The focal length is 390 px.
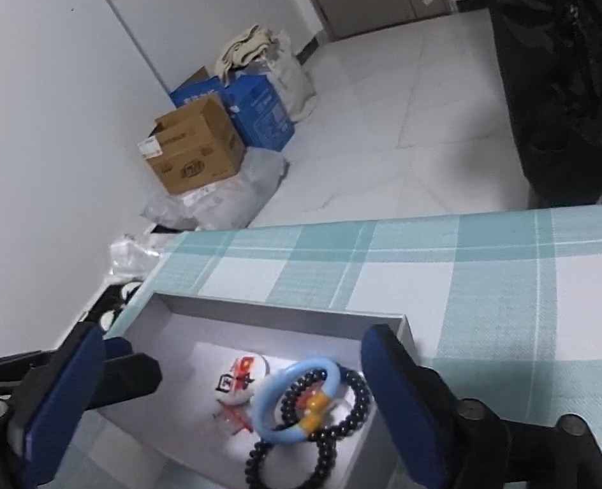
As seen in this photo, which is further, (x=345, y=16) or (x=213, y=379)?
(x=345, y=16)

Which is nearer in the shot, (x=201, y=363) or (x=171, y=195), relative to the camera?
(x=201, y=363)

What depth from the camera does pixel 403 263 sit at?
0.28 metres

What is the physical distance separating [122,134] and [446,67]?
128.9 cm

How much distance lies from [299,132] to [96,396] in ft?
4.81

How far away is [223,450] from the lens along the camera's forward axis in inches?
8.51

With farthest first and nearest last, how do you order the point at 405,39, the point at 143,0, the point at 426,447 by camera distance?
the point at 405,39 → the point at 143,0 → the point at 426,447

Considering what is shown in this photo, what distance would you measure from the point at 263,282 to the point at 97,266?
96.1cm

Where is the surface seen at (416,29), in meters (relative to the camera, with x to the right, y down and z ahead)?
(0.702, -1.183, 1.925)

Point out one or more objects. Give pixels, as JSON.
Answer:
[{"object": "blue ring", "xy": [264, 407]}]

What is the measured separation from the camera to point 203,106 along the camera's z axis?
1.10 m

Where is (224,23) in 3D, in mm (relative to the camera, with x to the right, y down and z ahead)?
(-320, -1016, 1586)

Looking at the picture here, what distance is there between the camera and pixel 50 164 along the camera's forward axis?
0.94 m

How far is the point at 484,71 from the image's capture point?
4.273 feet

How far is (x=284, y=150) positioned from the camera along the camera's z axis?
1.44 m

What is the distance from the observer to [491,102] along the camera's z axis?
1.14 meters

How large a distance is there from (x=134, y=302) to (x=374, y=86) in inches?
58.28

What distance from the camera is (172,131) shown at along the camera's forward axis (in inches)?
43.11
